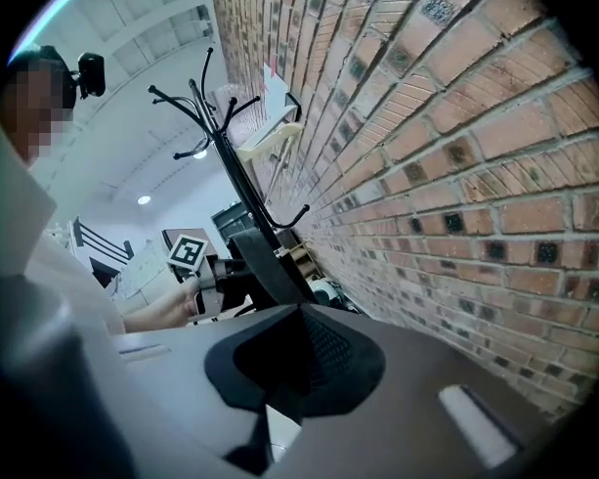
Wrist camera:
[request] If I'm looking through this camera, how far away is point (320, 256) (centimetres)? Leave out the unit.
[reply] 161.9
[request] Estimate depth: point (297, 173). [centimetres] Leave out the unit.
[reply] 83.1
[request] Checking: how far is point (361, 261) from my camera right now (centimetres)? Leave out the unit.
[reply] 71.4
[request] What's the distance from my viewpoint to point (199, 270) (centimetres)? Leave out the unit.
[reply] 23.7
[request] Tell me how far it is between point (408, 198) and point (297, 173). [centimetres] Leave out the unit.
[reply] 68.3
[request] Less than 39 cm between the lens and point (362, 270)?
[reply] No.
